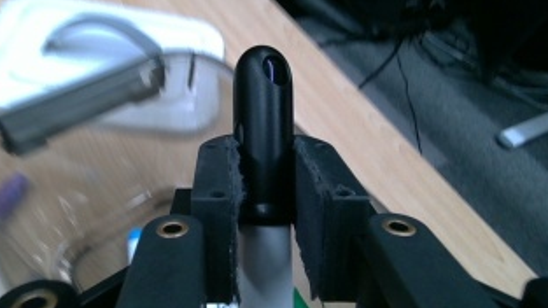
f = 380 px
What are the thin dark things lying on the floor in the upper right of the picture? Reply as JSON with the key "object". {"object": "cables"}
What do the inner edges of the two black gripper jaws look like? Rough and ragged
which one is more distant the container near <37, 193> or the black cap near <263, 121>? the container
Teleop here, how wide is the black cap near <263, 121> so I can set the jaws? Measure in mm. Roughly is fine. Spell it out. eighteen millimetres
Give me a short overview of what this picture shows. A black gripper is holding an upright object with a rounded black top and a pale lower part. Behind it is a light wooden tabletop with blurry items on the left, including something white and something clear. Beyond the table edge is a dark floor with some cables on it.
